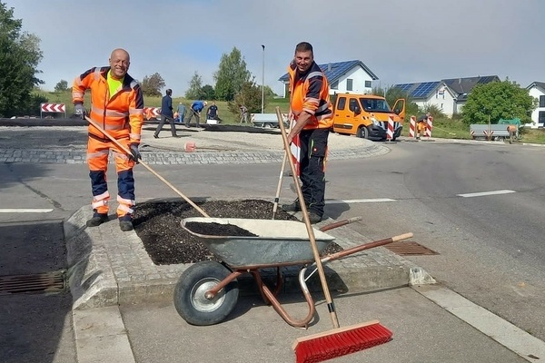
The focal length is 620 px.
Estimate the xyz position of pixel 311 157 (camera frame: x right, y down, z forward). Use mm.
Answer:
(455, -284, 7285)

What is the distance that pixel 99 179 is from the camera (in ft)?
21.9

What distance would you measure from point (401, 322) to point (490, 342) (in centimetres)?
65

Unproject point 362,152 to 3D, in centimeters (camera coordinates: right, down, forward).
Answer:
(294, -93, 2011)

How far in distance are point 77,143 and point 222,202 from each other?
11.2 m

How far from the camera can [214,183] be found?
454 inches

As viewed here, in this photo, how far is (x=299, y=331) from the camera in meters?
4.40

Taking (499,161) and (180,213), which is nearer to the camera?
(180,213)

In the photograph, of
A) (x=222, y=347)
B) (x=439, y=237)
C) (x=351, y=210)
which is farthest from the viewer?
(x=351, y=210)

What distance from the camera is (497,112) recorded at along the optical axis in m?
65.7

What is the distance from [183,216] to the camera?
6.87 meters

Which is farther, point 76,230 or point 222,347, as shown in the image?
point 76,230

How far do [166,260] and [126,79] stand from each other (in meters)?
2.20

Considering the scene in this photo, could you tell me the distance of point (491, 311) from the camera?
5.00 m

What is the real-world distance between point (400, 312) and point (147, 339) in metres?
1.97

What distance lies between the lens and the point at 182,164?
47.6 feet

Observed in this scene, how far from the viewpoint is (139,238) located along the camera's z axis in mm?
5973

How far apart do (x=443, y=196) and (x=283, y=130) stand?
23.5 feet

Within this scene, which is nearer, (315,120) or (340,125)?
(315,120)

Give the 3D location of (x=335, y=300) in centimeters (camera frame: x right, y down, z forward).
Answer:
(52, 98, 508)

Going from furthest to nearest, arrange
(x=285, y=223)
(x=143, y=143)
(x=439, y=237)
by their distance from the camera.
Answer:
(x=143, y=143) → (x=439, y=237) → (x=285, y=223)

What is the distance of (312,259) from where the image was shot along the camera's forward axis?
14.9ft

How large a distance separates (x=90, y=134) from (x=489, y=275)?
4.34 meters
